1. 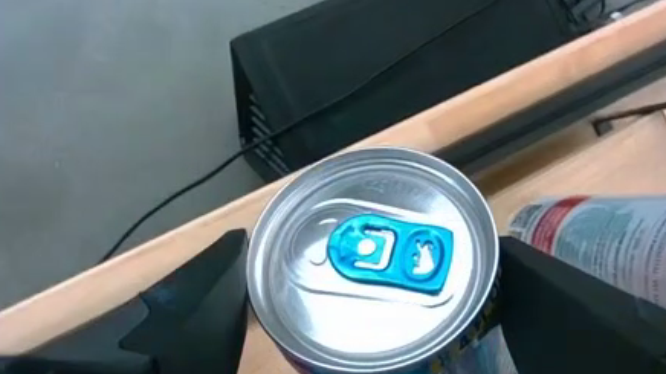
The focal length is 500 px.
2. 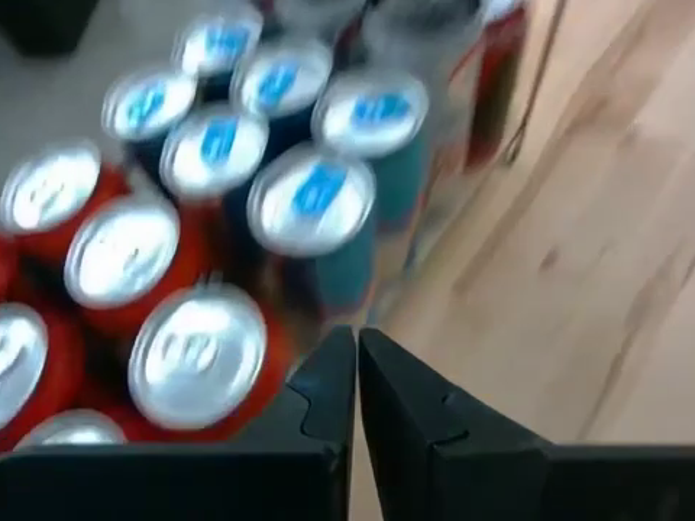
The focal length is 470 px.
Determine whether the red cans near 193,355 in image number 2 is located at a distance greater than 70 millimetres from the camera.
yes
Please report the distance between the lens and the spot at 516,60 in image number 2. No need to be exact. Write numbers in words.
two hundred eighty-seven millimetres
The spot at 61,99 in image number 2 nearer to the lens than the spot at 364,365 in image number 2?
no
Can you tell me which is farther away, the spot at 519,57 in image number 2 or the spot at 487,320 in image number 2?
the spot at 487,320 in image number 2
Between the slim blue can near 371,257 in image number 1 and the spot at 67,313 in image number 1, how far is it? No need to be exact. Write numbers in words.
two hundred twenty-three millimetres
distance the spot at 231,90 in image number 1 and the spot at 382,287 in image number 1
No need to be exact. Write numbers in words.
one thousand fifty-two millimetres
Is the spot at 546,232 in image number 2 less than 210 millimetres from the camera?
no
